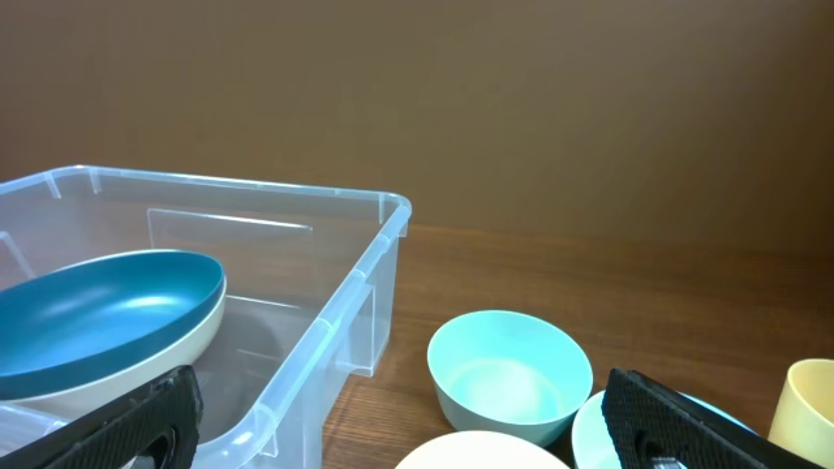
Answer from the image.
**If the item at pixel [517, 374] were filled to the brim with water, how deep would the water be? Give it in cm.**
4.6 cm

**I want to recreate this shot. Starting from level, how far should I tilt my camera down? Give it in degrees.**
26°

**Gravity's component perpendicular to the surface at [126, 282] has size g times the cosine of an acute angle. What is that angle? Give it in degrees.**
42°

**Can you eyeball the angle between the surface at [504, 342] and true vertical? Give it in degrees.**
13°

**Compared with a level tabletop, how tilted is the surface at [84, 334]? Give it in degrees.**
5°

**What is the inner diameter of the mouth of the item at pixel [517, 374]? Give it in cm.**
10.9 cm

